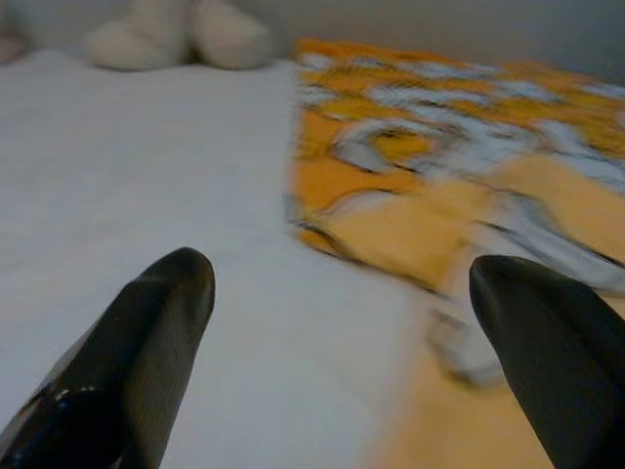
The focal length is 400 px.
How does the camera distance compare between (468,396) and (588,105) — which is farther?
(588,105)

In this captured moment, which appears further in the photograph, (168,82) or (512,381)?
(168,82)

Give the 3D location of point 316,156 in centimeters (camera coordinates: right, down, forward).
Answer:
(1.0, -9.8, 51.5)

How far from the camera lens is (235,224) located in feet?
1.257

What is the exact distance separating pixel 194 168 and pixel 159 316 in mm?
445

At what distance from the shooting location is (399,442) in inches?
8.18

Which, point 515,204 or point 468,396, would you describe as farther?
point 515,204

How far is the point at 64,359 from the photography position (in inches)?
2.44

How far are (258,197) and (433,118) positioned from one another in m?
0.382

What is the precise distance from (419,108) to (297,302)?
539mm

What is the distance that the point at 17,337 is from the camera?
259 millimetres

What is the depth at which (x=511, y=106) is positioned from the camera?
76.6 centimetres

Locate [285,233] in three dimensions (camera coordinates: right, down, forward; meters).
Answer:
(-0.022, 0.000, 0.371)

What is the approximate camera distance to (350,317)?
28.6 centimetres

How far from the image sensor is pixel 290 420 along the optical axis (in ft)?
0.732

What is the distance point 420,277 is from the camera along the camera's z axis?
302mm

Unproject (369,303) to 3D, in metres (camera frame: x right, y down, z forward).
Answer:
(0.045, 0.053, 0.297)

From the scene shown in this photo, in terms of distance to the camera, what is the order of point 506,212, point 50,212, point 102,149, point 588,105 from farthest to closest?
point 588,105 → point 102,149 → point 50,212 → point 506,212

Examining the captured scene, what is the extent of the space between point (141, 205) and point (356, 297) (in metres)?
0.246

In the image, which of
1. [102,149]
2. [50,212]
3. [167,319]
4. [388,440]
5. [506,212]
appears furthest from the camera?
[102,149]

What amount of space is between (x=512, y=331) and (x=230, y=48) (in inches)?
39.80

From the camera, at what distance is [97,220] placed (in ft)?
1.245

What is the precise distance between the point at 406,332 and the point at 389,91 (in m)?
0.663
